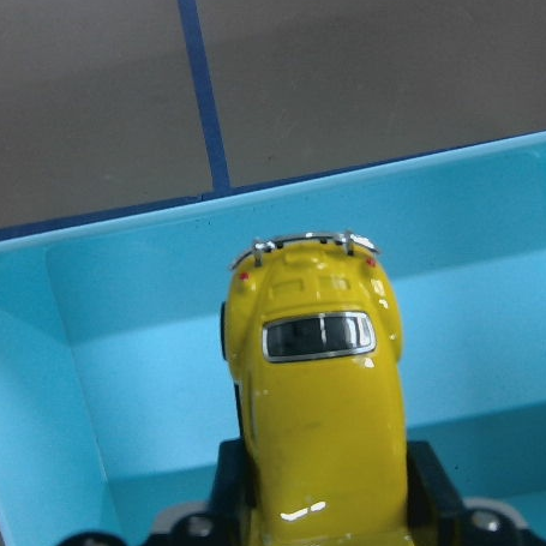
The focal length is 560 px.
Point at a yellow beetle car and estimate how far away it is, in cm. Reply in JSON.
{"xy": [310, 325], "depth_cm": 13.9}
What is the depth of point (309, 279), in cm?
14.6
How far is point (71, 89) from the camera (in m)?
0.32
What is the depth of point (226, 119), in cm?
32.5
